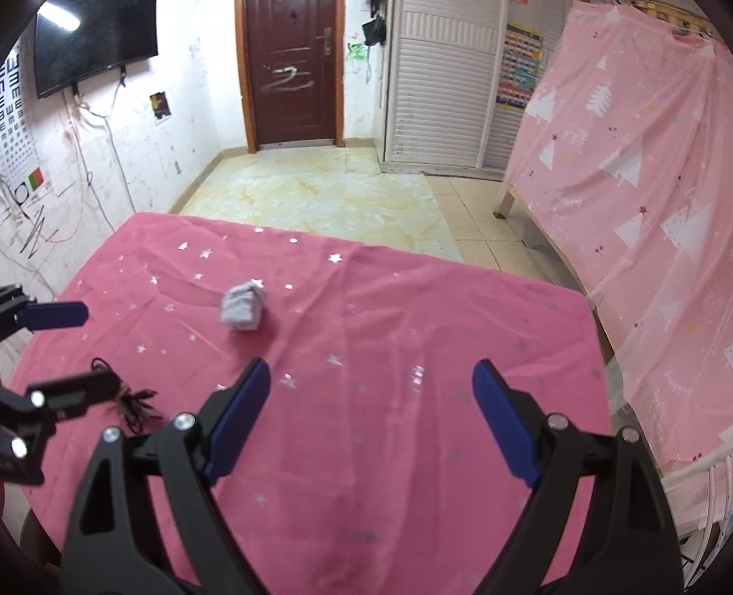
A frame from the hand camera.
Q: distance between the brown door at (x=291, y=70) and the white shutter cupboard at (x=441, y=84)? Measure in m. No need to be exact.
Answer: ~1.29 m
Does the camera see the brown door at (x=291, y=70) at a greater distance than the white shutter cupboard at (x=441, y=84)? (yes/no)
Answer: yes
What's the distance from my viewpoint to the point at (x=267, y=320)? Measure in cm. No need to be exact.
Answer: ~20 cm
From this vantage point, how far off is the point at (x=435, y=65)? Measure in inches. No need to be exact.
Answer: ~54 in
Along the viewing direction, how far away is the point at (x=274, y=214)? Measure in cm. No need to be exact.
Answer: ~161 cm
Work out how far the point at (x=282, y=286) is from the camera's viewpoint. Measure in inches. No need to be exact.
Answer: ~9 in
